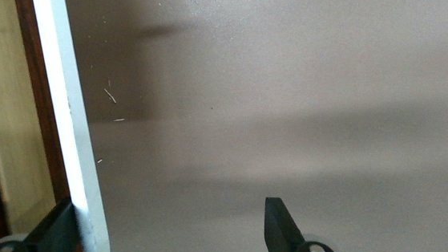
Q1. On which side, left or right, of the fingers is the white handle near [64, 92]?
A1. left

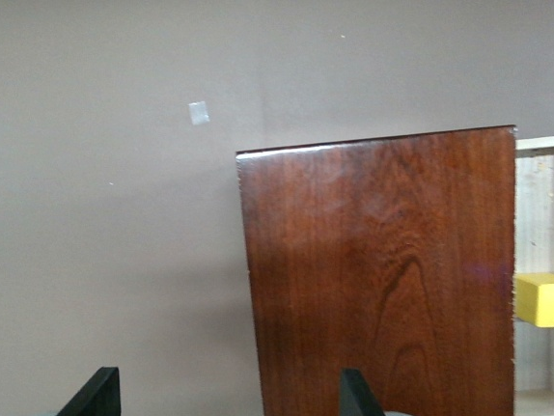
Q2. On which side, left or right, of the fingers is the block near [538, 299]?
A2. right

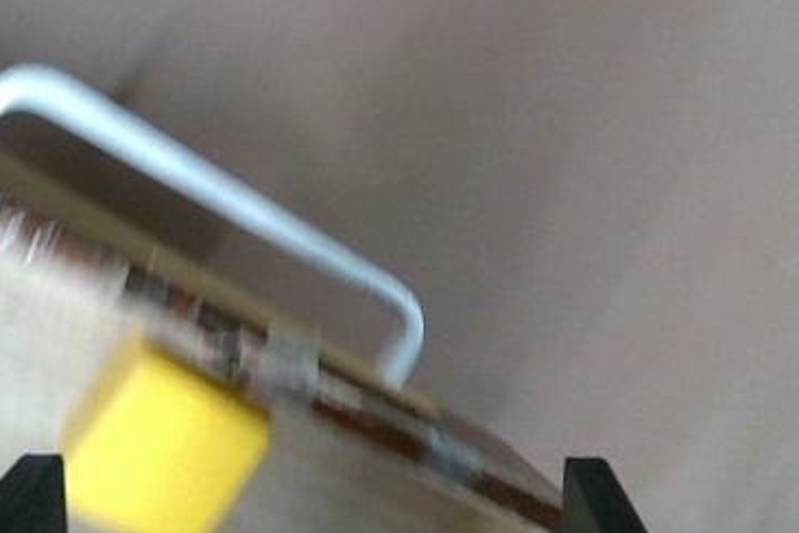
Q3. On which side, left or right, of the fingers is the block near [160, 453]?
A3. left

